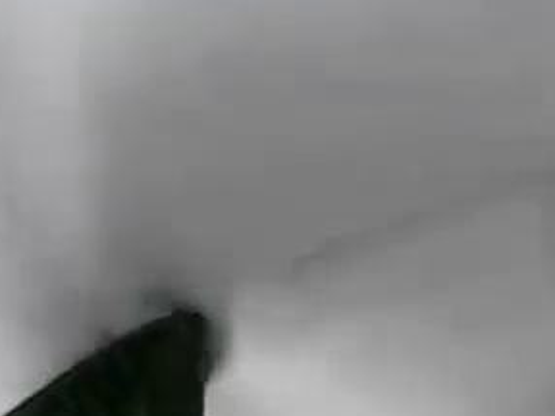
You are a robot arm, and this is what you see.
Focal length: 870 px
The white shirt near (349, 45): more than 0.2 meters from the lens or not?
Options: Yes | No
No
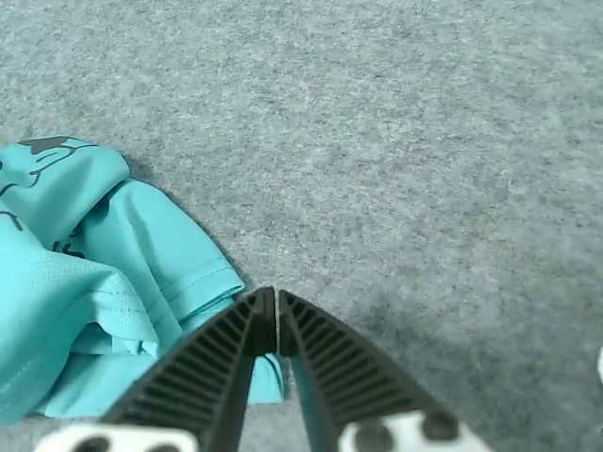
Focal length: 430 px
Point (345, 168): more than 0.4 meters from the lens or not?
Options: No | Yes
No
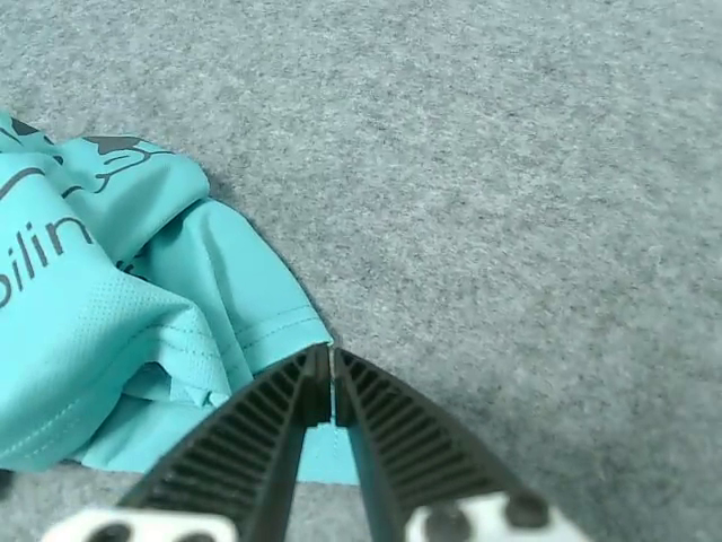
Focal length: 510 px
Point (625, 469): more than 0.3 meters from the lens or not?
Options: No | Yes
No
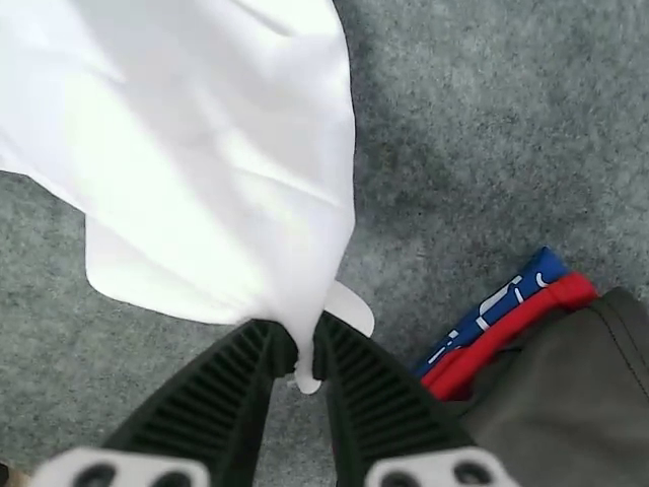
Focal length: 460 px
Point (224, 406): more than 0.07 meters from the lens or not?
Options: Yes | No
Yes
